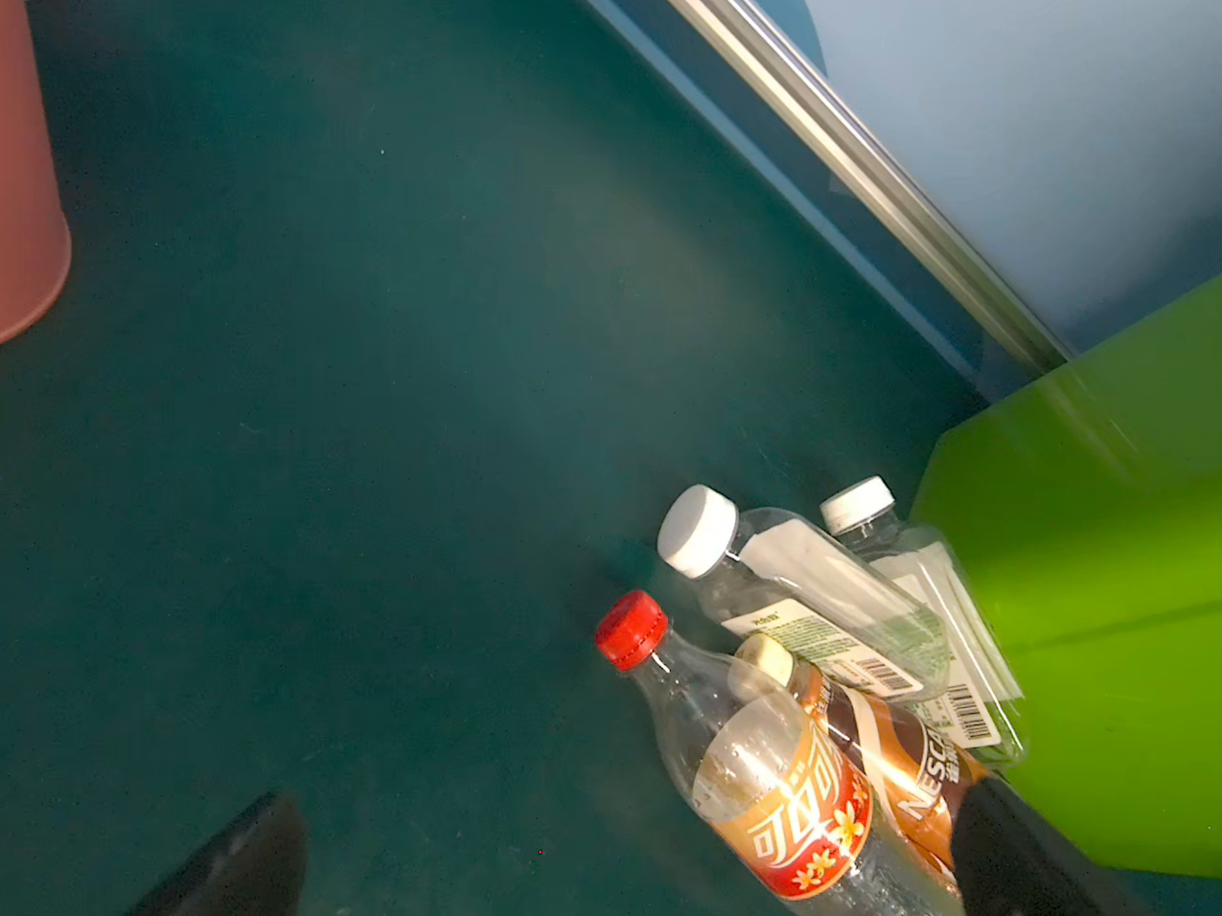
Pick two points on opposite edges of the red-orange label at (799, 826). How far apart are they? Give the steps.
Actual size ≈ 5.5 cm
Endpoints: (755, 873), (857, 768)
Size in pixels = √((857 - 755)² + (873 - 768)²) = 146 px
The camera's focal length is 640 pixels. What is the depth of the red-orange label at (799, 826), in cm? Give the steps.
Depth = focal length × actual size / size in pixels = 640 × 5.5 / 146 = 24.1 cm
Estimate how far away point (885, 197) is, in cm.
47.0
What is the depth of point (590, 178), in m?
0.406
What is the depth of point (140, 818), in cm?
19.0
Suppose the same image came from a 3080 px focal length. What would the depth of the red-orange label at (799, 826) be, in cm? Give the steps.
Depth = focal length × actual size / size in pixels = 3080 × 5.5 / 146 = 116.0 cm
